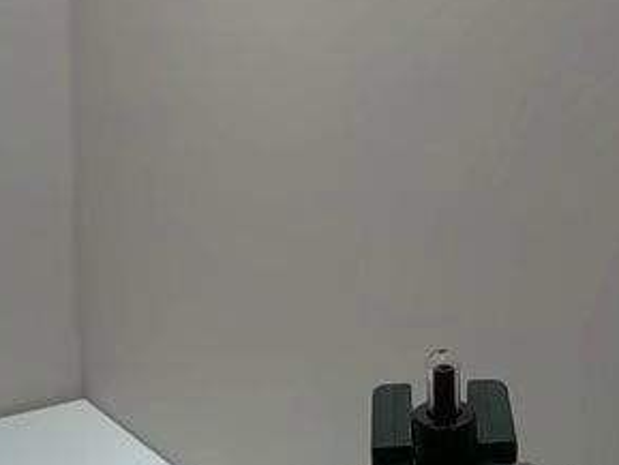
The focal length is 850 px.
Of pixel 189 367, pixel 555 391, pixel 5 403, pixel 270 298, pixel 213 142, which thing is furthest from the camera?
pixel 5 403

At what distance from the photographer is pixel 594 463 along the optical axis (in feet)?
1.363

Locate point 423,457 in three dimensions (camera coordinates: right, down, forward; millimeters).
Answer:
(19, 37, 143)

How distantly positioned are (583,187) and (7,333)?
2.382 feet

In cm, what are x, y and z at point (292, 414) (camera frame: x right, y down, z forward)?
(-1.1, 13.4, 64.7)

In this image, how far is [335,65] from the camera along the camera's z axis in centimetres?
55.3

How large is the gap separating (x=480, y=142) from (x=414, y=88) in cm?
6.2

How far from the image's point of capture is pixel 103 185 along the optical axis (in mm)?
899

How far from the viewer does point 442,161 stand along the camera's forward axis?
48.0 cm

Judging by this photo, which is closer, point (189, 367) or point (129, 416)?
point (189, 367)

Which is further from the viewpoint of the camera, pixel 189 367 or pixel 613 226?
pixel 189 367

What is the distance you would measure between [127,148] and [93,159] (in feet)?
0.296

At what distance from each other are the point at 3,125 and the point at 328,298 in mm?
488

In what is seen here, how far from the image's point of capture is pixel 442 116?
476 millimetres

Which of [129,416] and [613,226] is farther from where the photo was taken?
[129,416]

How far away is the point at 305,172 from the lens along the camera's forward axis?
1.957ft

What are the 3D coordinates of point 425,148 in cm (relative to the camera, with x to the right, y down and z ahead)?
(6.8, -4.9, 48.9)

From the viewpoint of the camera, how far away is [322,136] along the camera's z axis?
574mm

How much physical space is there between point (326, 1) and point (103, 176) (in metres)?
0.419

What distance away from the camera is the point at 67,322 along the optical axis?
98.9 cm

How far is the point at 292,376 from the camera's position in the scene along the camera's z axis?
64.1 centimetres

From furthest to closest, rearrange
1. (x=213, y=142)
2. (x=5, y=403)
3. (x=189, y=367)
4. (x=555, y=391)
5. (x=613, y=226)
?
(x=5, y=403), (x=189, y=367), (x=213, y=142), (x=555, y=391), (x=613, y=226)

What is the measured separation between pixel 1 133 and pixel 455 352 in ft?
1.996
